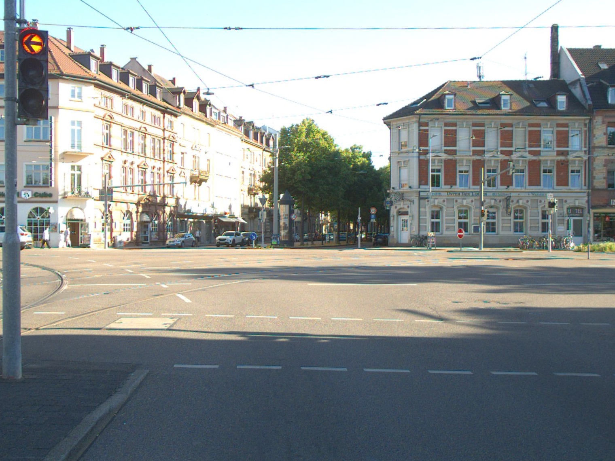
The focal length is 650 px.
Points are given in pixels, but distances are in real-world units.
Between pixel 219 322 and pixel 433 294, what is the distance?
646 centimetres

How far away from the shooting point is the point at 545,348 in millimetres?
8665

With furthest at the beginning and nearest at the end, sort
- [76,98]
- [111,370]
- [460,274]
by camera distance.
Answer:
[76,98] → [460,274] → [111,370]

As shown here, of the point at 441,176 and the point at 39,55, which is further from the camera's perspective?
the point at 441,176

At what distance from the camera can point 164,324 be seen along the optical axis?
9.48 metres

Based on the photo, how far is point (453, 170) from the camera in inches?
2303

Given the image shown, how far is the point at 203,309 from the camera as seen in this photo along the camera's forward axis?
37.3ft

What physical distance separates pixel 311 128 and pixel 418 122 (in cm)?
1494

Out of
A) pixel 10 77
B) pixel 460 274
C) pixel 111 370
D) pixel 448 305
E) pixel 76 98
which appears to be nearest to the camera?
pixel 10 77

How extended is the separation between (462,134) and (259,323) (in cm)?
5168

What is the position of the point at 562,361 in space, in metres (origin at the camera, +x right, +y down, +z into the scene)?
(3.01, 1.47, 7.85)

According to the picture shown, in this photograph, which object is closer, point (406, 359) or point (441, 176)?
point (406, 359)

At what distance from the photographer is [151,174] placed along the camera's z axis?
230 feet

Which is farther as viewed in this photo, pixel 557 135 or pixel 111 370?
pixel 557 135

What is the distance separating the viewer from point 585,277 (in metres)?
20.1

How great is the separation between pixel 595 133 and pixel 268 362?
193 ft

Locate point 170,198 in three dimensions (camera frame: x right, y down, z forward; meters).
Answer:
(-15.60, -3.45, 73.84)

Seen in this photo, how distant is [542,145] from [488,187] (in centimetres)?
607

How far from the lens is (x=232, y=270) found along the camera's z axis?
69.2ft

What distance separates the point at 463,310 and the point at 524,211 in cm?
5000

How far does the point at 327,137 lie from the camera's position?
70.7 m

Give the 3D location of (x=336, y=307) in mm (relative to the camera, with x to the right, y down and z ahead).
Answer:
(536, 1364, 12242)

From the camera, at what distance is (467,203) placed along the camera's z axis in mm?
58508
